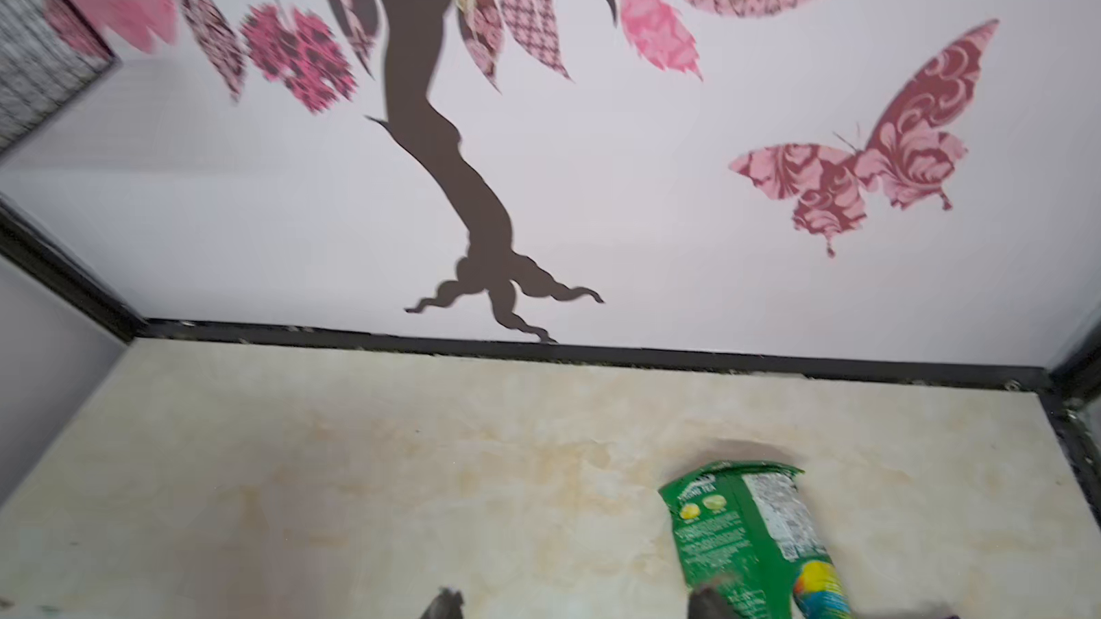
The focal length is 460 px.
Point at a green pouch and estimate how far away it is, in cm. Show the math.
Position in the image: (752, 550)
Endpoints: (688, 585), (818, 538)
Apparent span = √((818 - 688)² + (585 - 538)²) = 138 px
Physical span ≈ 11.4 cm
Distance = focal length · physical span / apparent span = 460 · 11.4 / 138 = 38.0 cm
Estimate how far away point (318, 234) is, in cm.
51.6
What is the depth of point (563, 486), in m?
0.46
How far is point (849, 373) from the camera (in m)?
0.51
